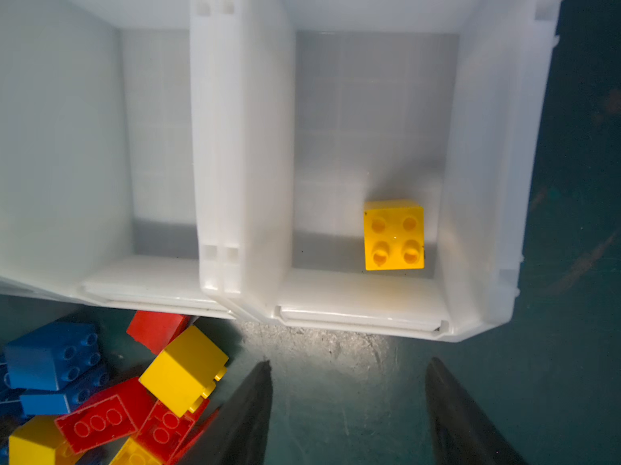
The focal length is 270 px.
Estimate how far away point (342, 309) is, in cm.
15.2
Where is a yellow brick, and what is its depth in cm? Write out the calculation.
Location: (393, 224)
Edges: (364, 235), (423, 234)
Apparent span = √((423 − 364)² + (235 − 234)²) = 59 px
Physical span ≈ 3.1 cm
Depth = focal length × physical span / apparent span = 270 × 3.1 / 59 = 14.2 cm
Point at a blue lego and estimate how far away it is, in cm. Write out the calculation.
Location: (54, 354)
Edges: (43, 326), (63, 387)
Apparent span = √((63 − 43)² + (387 − 326)²) = 64 px
Physical span ≈ 4.9 cm
Depth = focal length × physical span / apparent span = 270 × 4.9 / 64 = 20.7 cm
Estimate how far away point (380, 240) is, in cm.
14.6
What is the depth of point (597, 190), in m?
0.171
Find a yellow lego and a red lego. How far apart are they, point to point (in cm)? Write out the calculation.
Yellow lego: pixel (182, 375), depth ≈ 18.5 cm
Red lego: pixel (110, 417), depth ≈ 20.8 cm
Difference in the image plane ≈ 8.2 cm
Depth difference = 20.8 − 18.5 = 2.3 cm
Straight-line distance = √(difference in the image plane² + depth difference²) = √(8.2² + 2.3²) = 8.5 cm
